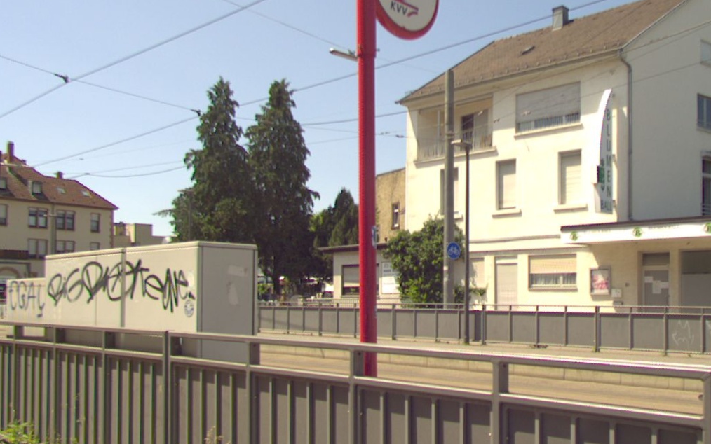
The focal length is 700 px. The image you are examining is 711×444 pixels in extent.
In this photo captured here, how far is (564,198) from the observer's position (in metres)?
26.8

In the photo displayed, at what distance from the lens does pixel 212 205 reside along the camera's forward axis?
159ft

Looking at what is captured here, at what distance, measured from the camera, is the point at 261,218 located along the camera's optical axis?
50.6 meters

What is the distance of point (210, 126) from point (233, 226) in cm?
687

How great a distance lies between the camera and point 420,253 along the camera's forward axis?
31.0 m

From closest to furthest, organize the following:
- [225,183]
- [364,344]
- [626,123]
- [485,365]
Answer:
[485,365] → [364,344] → [626,123] → [225,183]

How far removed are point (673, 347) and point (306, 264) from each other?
38.8 m

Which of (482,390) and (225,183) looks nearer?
(482,390)

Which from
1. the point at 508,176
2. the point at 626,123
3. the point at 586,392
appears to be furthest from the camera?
the point at 508,176

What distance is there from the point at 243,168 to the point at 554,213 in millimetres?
28452

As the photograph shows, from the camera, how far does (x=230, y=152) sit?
49.9 metres

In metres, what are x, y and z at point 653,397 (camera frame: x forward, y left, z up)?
(9.33, -4.17, -2.39)

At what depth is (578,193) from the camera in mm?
26442

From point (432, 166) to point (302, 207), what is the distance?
69.0 feet

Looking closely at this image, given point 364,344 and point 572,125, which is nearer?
point 364,344

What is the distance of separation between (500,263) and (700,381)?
62.1 ft

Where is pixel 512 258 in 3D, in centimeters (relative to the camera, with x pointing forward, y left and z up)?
(2817, -645, -146)

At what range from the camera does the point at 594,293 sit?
25.3 meters

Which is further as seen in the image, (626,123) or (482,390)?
(626,123)

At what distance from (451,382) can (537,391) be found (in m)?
1.64

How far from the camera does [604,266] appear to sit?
25190 mm

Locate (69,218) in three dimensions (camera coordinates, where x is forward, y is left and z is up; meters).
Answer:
(82.96, 32.07, 0.22)

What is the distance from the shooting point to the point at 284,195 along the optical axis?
51.1m
